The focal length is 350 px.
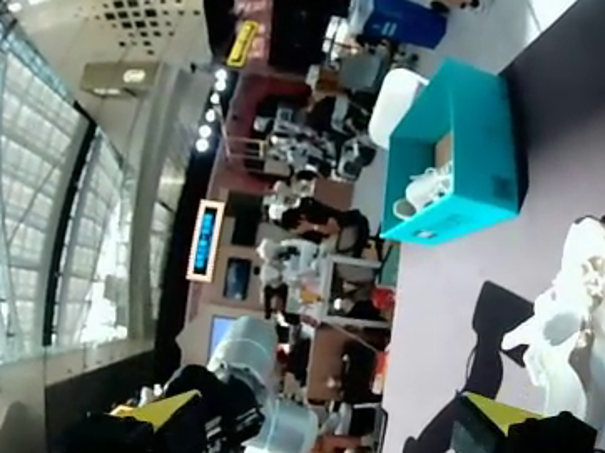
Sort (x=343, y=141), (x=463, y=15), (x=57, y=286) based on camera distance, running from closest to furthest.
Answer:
(x=463, y=15), (x=343, y=141), (x=57, y=286)

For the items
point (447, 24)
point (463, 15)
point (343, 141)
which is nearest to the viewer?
point (463, 15)

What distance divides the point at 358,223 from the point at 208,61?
537.7 centimetres

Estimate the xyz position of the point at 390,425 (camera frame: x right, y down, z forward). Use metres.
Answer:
(0.252, 0.580, 0.891)

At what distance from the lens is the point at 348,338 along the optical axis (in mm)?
2656

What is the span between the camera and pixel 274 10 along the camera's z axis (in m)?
5.51

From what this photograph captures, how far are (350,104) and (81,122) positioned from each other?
17.283ft

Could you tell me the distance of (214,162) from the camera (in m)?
7.18

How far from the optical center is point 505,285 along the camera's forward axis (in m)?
0.54

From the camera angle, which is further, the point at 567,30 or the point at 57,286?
the point at 57,286

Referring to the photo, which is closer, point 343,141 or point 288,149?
point 343,141

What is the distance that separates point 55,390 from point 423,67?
7.02 metres

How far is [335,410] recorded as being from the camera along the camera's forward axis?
2.94 metres

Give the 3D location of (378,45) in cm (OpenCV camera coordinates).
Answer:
(90.3, -231.7, 398.6)

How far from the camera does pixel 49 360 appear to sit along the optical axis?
4495mm

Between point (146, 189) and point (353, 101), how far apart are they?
190.19 inches

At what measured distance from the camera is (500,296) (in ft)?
1.78

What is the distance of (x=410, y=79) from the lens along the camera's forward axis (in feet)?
4.82

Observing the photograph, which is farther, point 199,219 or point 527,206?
point 199,219

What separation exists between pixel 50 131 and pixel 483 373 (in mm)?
6927

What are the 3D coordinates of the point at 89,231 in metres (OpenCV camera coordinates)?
(-4.188, -0.026, 6.025)

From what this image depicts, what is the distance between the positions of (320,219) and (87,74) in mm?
6103

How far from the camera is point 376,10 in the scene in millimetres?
2723
